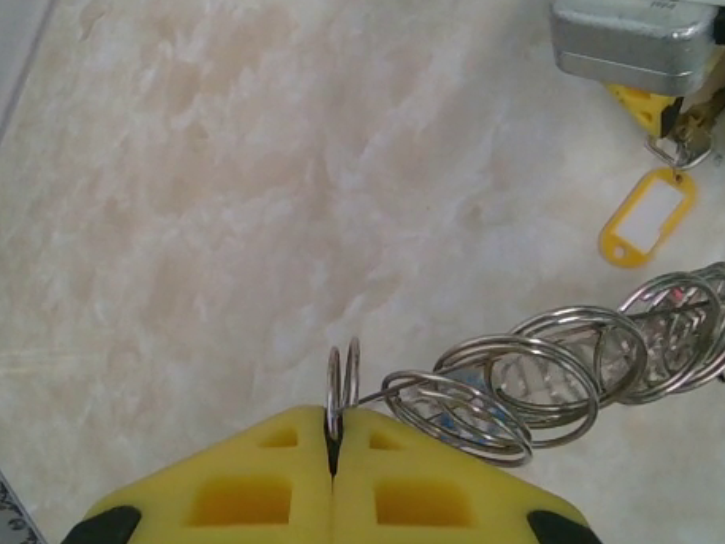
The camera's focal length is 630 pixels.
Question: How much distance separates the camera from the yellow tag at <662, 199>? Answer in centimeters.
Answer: 27.0 centimeters

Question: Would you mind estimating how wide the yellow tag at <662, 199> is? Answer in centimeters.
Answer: 2.3 centimeters

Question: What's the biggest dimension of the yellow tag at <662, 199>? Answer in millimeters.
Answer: 48 millimeters

